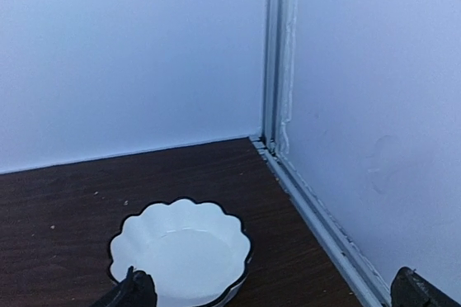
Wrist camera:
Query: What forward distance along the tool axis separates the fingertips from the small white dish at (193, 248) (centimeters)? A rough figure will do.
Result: Around 14 cm to go.
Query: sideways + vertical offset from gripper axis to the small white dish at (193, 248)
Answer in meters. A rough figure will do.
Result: The gripper should go 0.08 m left and 0.13 m down.
